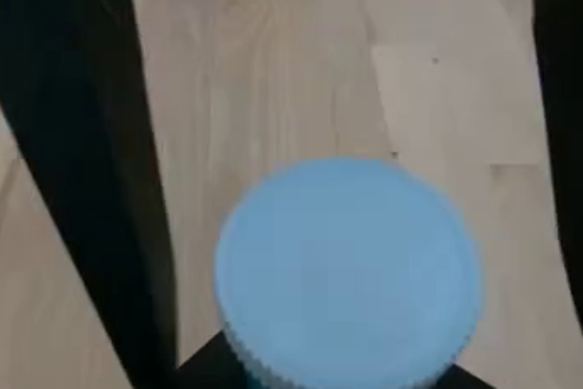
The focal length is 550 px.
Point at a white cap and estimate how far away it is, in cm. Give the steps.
Location: (350, 291)
Edges: (215, 284), (480, 284)
Apparent size = 480 − 215 = 265 px
Physical size ≈ 2.5 cm
Depth = focal length × physical size / apparent size = 550 × 2.5 / 265 = 5.2 cm
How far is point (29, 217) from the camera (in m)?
0.254
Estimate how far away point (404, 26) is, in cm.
34.1
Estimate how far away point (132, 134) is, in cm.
7.1
